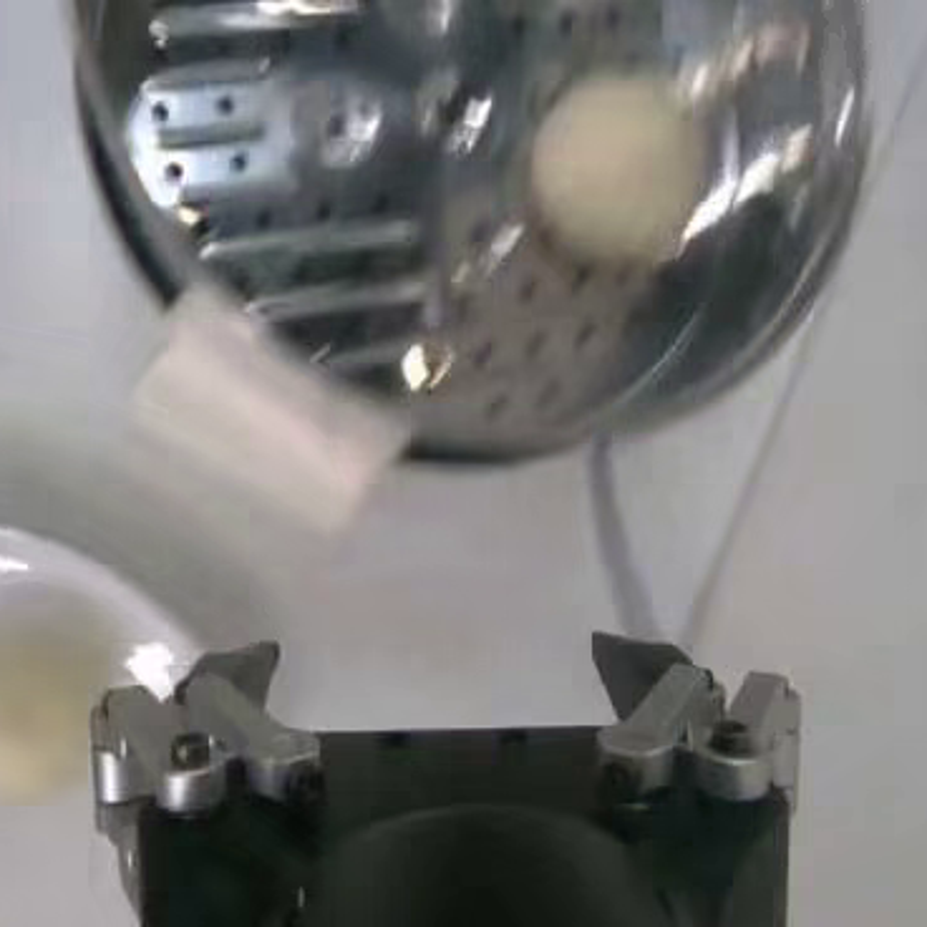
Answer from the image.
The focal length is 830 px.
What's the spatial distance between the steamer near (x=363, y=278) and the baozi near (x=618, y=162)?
Best guess: 0.109 metres.
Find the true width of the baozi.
I'd estimate 0.067 metres.
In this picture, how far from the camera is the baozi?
0.322 metres, roughly.
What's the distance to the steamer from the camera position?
The camera is 0.334 metres from the steamer.
